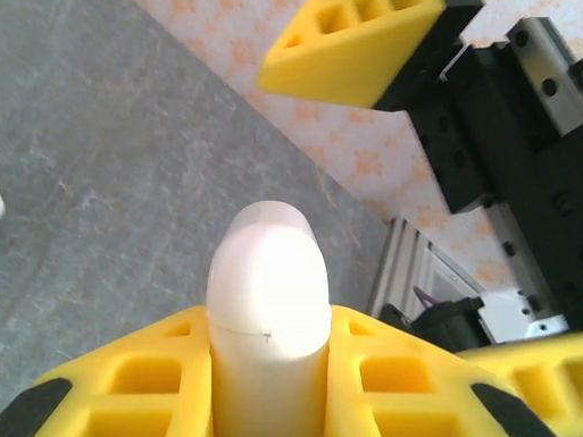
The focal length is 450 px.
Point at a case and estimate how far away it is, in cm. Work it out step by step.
Location: (268, 302)
Endpoints: (208, 319), (331, 319)
Apparent size = 331 − 208 = 123 px
Physical size ≈ 2.0 cm
Distance from the camera = focal length × physical size ÷ apparent size = 450 × 2.0 ÷ 123 = 7.3 cm
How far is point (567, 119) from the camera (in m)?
0.137
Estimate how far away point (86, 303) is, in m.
0.382
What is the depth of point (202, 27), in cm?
76.9
